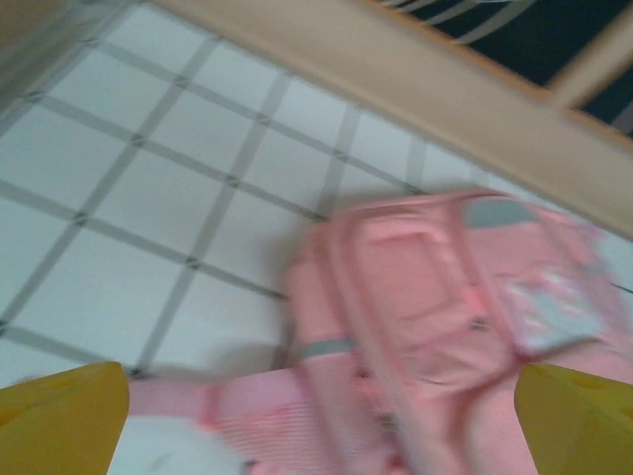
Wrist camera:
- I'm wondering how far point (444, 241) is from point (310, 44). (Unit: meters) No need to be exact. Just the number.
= 0.32
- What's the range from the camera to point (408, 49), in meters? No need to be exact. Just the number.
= 0.49
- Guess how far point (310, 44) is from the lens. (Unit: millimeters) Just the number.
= 507
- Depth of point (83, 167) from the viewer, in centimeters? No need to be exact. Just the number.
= 35
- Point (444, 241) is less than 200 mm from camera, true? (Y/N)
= N
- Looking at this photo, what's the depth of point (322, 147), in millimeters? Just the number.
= 463
